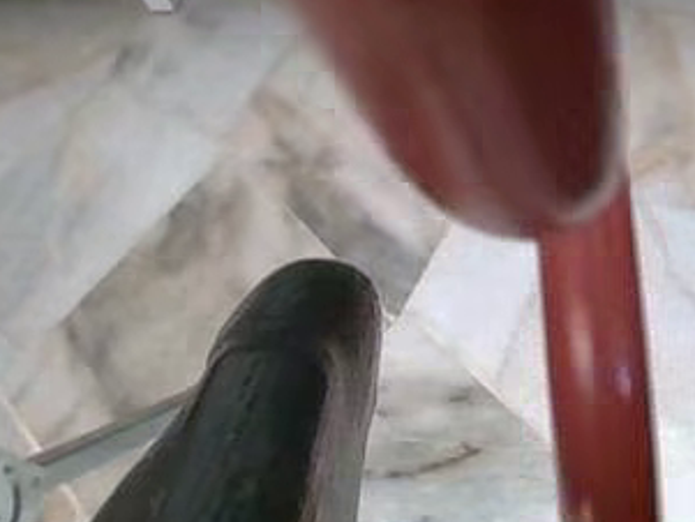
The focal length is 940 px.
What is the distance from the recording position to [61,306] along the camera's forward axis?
1062mm

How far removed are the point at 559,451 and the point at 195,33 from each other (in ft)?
3.89

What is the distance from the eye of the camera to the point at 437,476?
864 millimetres

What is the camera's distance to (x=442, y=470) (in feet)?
2.84

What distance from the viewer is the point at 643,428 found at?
9.6 cm

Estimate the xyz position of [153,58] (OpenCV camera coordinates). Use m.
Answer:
(-0.241, -0.255, 1.216)

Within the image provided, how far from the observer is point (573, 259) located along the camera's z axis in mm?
94

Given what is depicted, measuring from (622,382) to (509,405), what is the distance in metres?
0.81

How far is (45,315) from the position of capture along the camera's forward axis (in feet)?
3.48

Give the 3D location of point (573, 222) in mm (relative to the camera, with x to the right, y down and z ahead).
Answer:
(22, -4, 91)

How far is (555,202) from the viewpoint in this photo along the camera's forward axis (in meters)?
0.09

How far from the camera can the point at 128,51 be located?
1.23 meters

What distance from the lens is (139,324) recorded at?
1.02 m

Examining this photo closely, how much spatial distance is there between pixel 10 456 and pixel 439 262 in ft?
1.53

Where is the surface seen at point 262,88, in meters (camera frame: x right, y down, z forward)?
(-0.101, -0.208, 1.149)

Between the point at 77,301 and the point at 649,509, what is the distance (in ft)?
3.33
